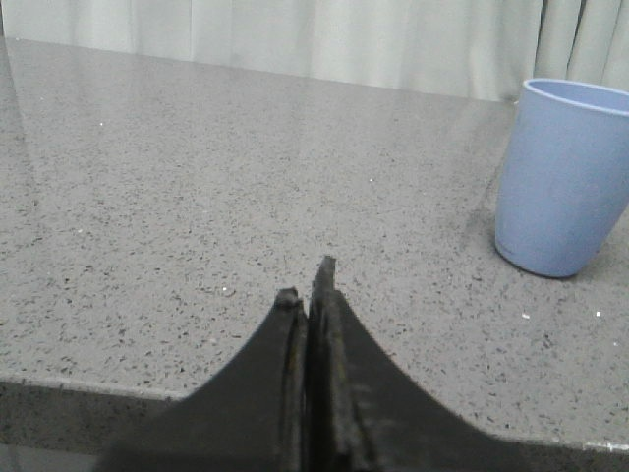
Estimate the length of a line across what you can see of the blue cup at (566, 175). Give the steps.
Actual size ~ 12.2 cm
Edge pixels: (551, 276), (581, 83)
Size in pixels = sqrt((581 - 551)**2 + (276 - 83)**2) = 195 px
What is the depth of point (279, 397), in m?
0.071
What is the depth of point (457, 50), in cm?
73.5
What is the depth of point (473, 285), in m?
0.280
